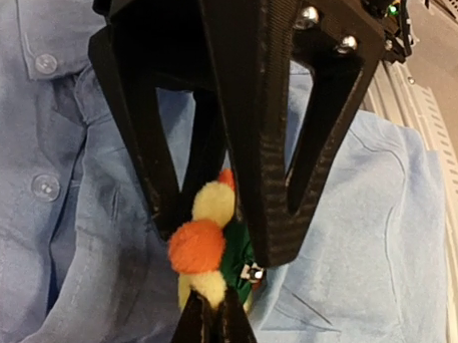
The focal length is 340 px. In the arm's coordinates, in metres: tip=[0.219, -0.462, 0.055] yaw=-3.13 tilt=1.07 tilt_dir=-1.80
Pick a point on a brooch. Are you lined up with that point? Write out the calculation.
Brooch: pixel (200, 244)
Spot straight below the gripper: (180, 304)
Offset right in the image ~ -0.010 m (measured parallel to the ground, though from here the point appears right of the landing spot)
Offset up in the image ~ 0.013 m
Image right, in the arm's axes = (cos(yaw), sin(yaw)) = (cos(-3.13), sin(-3.13)) = (-1.000, -0.012)
Image up, in the arm's axes = (-sin(yaw), cos(yaw)) = (0.012, -1.000)
Move = offset right * image right + offset up * image up = -0.010 * (-1.000, -0.012) + 0.013 * (0.012, -1.000) = (0.010, -0.013) m
Target = tip + move = (0.219, -0.462) + (0.010, -0.013) = (0.229, -0.475) m
Length of the move = sqrt(0.010**2 + (-0.013)**2) = 0.016 m
Lined up (within 0.02 m)? 0.016 < 0.02, so yes
